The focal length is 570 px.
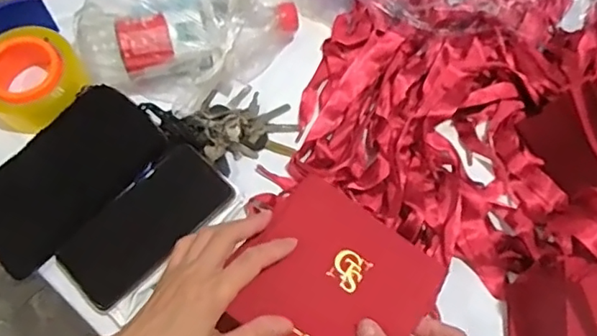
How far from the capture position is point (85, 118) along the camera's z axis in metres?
0.58

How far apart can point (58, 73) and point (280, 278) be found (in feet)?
1.09

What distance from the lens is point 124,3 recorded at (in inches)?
23.59

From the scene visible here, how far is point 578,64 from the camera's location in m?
0.53

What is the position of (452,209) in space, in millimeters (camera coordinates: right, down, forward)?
(147, 41, 540)

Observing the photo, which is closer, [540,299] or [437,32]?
[540,299]

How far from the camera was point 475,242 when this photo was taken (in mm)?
544

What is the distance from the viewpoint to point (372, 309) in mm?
446

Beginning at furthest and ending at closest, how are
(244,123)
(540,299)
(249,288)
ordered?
(244,123)
(540,299)
(249,288)

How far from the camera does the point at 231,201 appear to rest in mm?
553

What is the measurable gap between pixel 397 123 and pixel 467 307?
0.20 m

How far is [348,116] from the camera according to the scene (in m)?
0.60

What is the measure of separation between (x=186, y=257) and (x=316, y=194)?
12.4 cm

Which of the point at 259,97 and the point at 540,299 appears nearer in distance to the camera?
the point at 540,299

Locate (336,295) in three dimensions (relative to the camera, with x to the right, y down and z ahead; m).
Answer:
(0.031, 0.103, 0.448)

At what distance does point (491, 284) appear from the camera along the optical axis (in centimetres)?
53.2

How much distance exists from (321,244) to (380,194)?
130mm

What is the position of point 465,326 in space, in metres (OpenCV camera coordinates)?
(0.157, 0.149, 0.523)

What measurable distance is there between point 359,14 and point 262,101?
14.5cm

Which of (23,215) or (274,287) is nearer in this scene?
(274,287)

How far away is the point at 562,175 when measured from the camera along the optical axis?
0.55 meters

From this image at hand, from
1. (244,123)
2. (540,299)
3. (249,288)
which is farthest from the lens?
(244,123)

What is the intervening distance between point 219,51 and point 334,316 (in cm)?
29.4
